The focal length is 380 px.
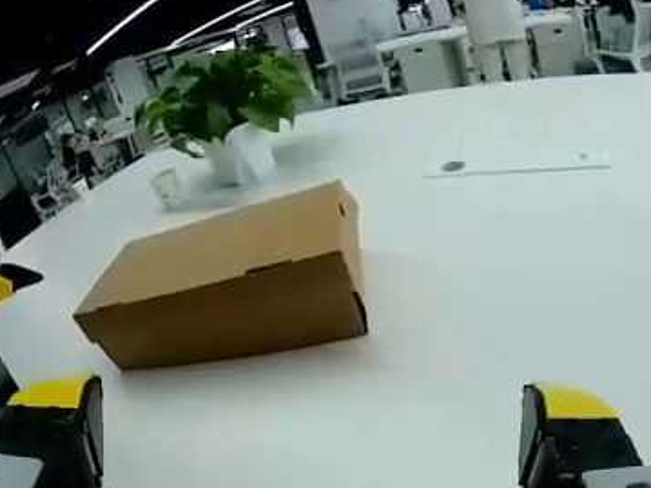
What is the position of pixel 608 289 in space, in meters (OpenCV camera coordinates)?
(0.248, 0.046, 0.269)

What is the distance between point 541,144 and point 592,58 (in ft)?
8.510

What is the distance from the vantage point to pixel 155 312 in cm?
33.0

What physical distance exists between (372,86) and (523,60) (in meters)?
1.370

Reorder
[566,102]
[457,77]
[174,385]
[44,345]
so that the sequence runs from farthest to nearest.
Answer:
[457,77] → [566,102] → [44,345] → [174,385]

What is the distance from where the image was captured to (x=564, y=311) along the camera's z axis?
0.274m

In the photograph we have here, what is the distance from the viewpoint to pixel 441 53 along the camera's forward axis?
9.185 ft

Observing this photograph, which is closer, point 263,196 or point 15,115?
point 263,196

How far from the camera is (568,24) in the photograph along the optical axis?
217.6 cm

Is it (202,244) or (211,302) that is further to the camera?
(202,244)

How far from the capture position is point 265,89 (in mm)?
743

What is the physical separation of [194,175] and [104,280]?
732 mm

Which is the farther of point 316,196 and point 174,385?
point 316,196

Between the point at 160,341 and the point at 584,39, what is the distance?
10.824 ft

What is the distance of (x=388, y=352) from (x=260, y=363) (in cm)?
12.0

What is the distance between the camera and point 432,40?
9.088 ft

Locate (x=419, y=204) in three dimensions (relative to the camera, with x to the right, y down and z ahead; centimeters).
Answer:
(12.9, -5.3, 51.1)

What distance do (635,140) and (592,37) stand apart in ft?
8.943

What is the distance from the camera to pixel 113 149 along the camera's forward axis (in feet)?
16.272

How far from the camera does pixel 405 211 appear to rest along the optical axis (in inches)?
19.99

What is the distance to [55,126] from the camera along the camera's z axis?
4729 millimetres

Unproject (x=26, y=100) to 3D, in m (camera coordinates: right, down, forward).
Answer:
(-4.683, -2.126, 4.325)

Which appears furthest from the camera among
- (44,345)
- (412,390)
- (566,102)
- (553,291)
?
(566,102)
